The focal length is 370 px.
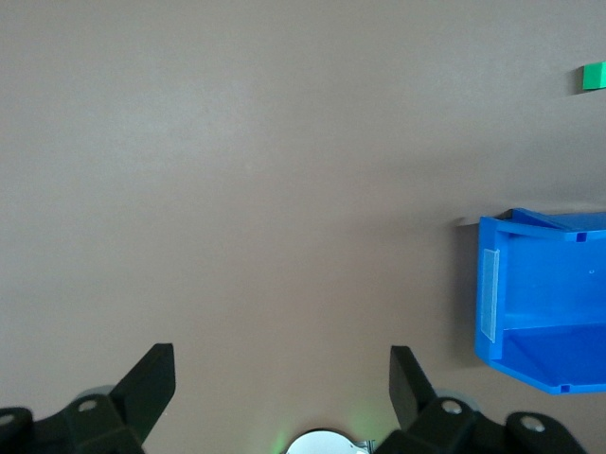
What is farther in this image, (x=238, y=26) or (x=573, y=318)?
(x=573, y=318)

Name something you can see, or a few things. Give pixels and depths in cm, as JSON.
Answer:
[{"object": "green cube", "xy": [593, 77], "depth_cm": 54.2}]

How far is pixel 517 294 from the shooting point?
2.095ft

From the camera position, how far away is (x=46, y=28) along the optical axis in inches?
21.65

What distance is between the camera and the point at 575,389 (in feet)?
1.749

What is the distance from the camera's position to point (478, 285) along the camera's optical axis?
603 mm

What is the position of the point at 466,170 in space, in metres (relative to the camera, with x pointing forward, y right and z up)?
(0.586, 0.257, 0.097)

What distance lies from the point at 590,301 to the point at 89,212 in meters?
0.876

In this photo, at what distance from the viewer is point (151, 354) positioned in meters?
0.139

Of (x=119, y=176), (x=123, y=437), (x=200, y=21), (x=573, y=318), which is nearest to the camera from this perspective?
(x=123, y=437)

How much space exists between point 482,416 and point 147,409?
4.33 inches

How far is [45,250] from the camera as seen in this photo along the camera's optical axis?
63.0 cm

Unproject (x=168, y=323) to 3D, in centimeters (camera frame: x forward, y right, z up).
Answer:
(65.8, -24.8, -16.6)

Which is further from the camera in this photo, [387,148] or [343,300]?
[343,300]

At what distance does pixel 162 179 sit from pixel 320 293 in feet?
1.071

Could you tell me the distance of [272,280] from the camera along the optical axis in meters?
0.635

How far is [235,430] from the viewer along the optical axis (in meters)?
0.710

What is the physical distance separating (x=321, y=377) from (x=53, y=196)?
563mm
